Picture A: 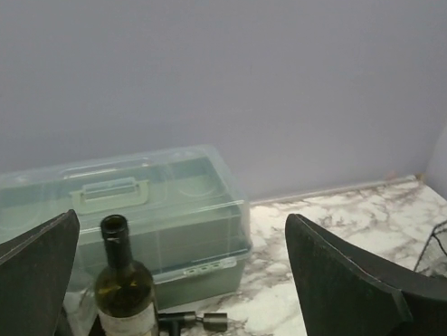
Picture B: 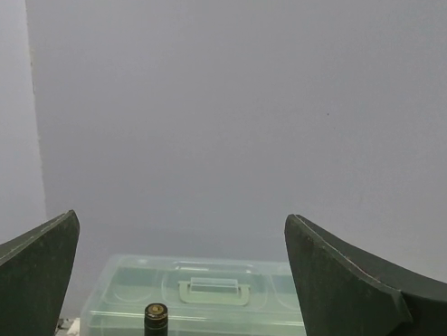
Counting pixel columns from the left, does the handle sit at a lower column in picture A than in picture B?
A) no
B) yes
B
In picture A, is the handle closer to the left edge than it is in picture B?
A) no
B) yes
B
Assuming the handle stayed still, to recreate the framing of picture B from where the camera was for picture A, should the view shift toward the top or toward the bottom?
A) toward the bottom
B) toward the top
B
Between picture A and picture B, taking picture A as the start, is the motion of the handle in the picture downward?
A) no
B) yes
B
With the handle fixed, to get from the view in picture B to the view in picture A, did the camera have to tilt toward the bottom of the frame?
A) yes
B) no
A
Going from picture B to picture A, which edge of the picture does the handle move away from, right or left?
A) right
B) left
A
